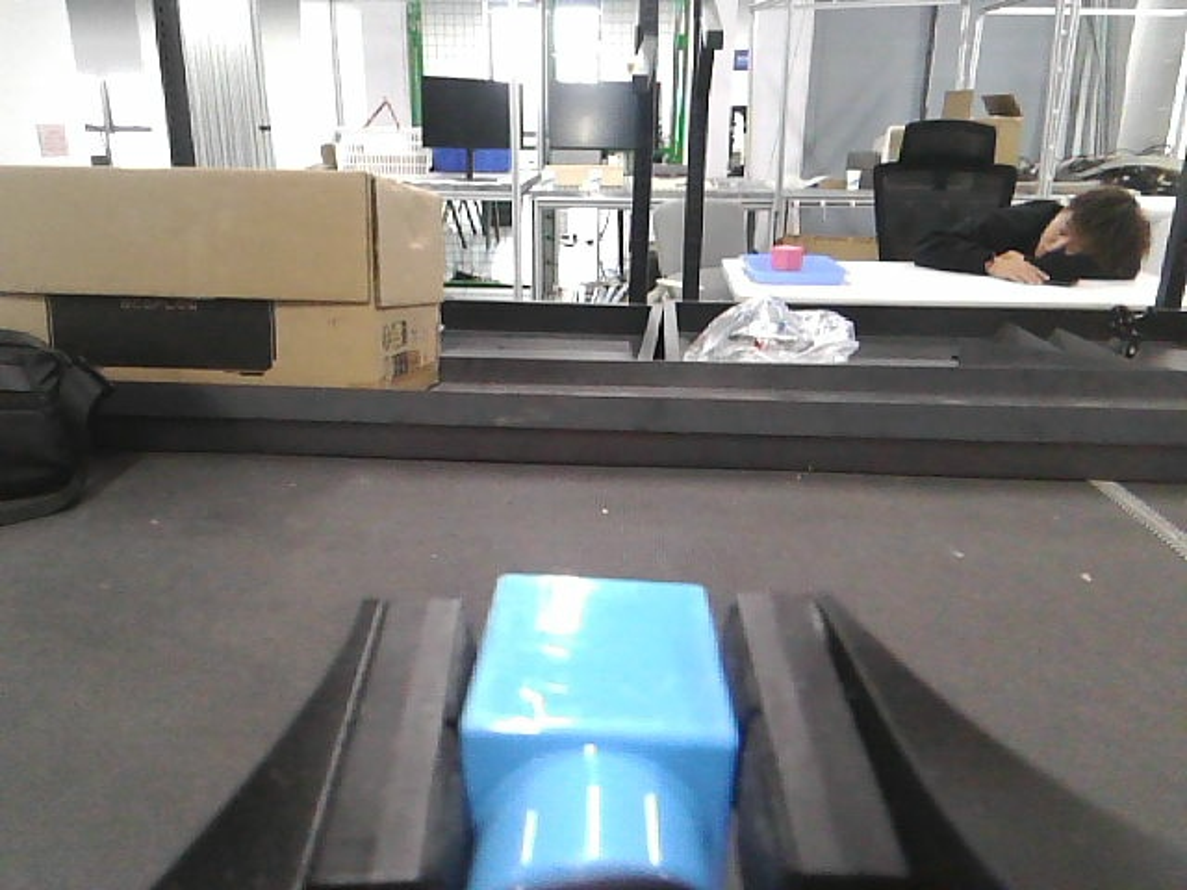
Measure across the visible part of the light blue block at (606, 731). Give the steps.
True size ≈ 2.6 cm
Edges: (462, 731), (739, 731)
Size in pixels = 739 - 462 = 277 px
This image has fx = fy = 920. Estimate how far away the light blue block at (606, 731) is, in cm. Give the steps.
Depth = focal length × true size / size in pixels = 920 × 2.6 / 277 = 8.6 cm
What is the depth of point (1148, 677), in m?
0.59
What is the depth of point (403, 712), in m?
0.09
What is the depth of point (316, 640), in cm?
63.3
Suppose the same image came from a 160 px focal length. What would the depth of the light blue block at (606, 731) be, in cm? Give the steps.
Depth = focal length × true size / size in pixels = 160 × 2.6 / 277 = 1.5 cm
